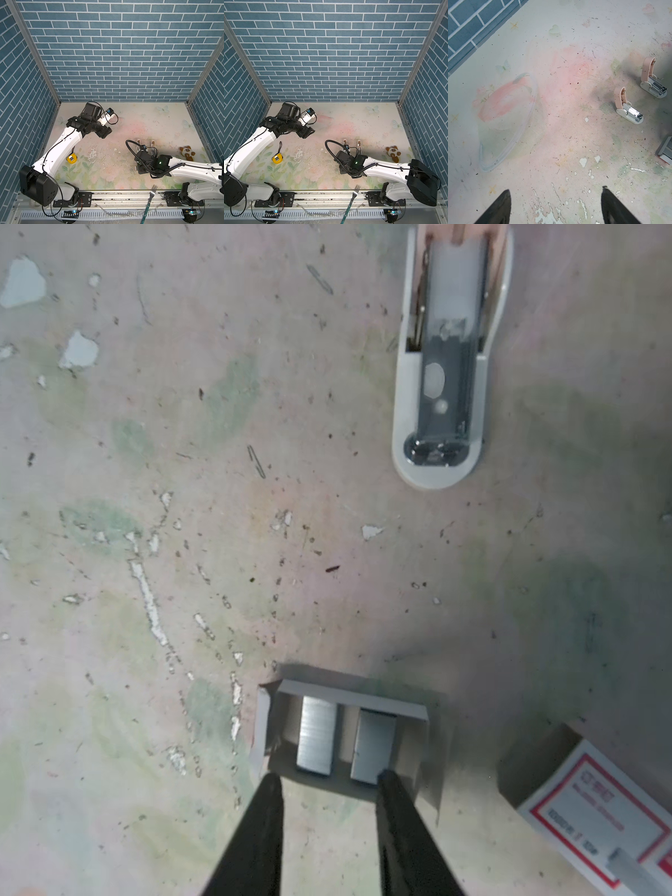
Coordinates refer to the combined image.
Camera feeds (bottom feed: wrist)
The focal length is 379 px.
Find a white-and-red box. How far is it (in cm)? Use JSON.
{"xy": [604, 817], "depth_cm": 11.1}
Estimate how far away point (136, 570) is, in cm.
14.5
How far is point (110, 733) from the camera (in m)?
0.15
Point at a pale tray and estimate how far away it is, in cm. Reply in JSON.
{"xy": [348, 698], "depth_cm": 13.0}
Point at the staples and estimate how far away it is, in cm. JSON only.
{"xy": [317, 743], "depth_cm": 13.0}
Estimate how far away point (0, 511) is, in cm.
15.3
